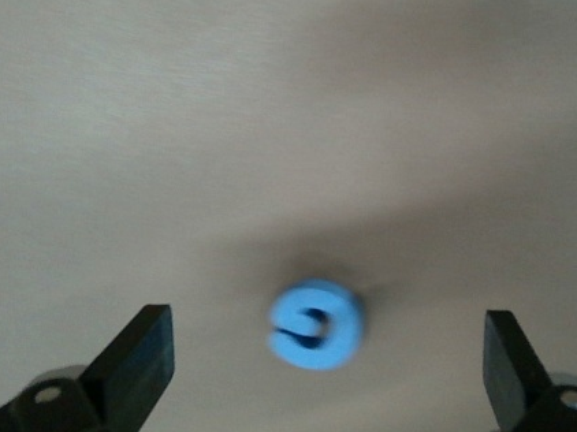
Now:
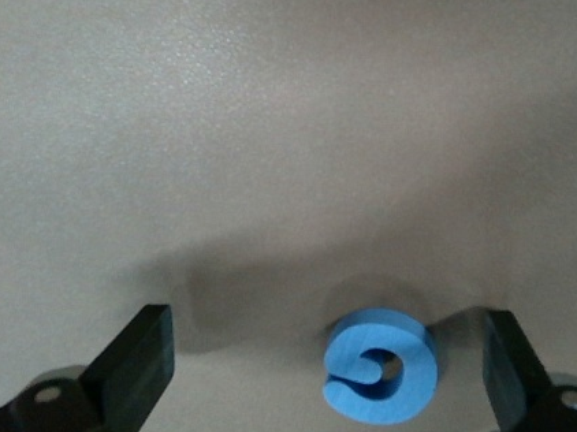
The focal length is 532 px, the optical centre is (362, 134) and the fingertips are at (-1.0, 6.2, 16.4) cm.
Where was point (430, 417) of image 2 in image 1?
[356, 367]
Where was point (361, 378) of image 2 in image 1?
[300, 330]
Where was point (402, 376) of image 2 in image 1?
[334, 332]
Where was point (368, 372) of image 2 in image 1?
[306, 326]
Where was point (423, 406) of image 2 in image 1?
[348, 357]
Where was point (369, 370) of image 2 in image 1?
[307, 325]
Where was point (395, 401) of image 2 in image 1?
[326, 351]
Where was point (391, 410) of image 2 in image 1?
[322, 358]
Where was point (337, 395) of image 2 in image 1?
[278, 343]
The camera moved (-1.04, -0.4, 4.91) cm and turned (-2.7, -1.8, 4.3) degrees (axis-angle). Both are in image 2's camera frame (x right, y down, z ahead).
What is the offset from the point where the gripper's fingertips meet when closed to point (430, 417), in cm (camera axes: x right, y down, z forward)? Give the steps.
Same point in image 1: (356, 367)
Lens distortion: small
Corrected for the turn = (356, 367) rotated by (2.7, 1.8, -4.3) degrees = (389, 337)
Parallax in y = 337 − 417 = -80 px
Pixels from centre = 337 − 134 = 203 px
Depth = (focal length × move down − pixels from centre × move ahead) / parallax = (532 × (-0.4) − 203 × 4.91) / (-80) = (-212.8 − 996.73) / (-80) = -1209.53 / (-80) = 15.1 cm
Right of the camera = (x − centre x) × depth / focal length = (430 − 362) × 15.1 / 532 = 1.9 cm
Down from the camera = (y − centre y) × depth / focal length = (417 − 134) × 15.1 / 532 = 8.0 cm
From the fingertips = (right, down, depth) − fingertips = (1.9, 8.0, 15.1) − (-1.0, 6.2, 16.4) = (2.9, 1.8, -1.3) cm
Is that point where the fingertips would close? no
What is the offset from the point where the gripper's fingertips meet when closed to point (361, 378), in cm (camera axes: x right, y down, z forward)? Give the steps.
Same point in image 1: (300, 330)
Lens distortion: small
Corrected for the turn = (300, 330) rotated by (2.7, 1.8, -4.3) degrees = (331, 305)
Parallax in y = 305 − 378 = -73 px
Pixels from centre = 305 − 134 = 171 px
Depth = (focal length × move down − pixels from centre × move ahead) / parallax = (532 × (-0.4) − 171 × 4.91) / (-73) = (-212.8 − 839.61) / (-73) = -1052.41 / (-73) = 14.4 cm
Right of the camera = (x − centre x) × depth / focal length = (361 − 362) × 14.4 / 532 = 0.0 cm
Down from the camera = (y − centre y) × depth / focal length = (378 − 134) × 14.4 / 532 = 6.6 cm
From the fingertips = (right, down, depth) − fingertips = (0.0, 6.6, 14.4) − (-1.0, 6.2, 16.4) = (1.0, 0.4, -2.0) cm
Is that point where the fingertips would close? yes
